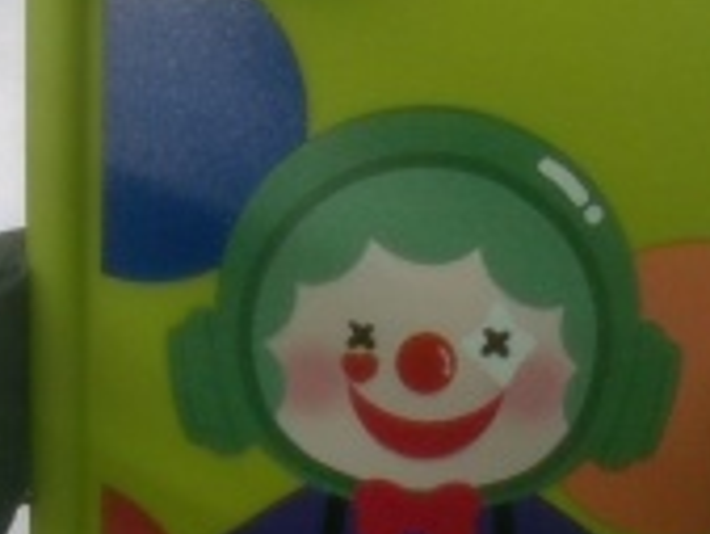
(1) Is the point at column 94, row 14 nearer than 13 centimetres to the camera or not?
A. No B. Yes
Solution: B.
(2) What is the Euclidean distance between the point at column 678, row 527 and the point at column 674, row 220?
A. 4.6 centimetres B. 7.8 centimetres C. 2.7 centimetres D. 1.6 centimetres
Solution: C.
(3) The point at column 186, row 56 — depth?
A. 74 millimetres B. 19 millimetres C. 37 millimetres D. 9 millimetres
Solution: A.
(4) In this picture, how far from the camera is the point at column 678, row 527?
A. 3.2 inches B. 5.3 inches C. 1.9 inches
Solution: A.
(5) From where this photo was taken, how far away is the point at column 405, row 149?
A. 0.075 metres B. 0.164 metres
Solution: A.
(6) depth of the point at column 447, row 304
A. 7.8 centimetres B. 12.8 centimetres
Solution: A.
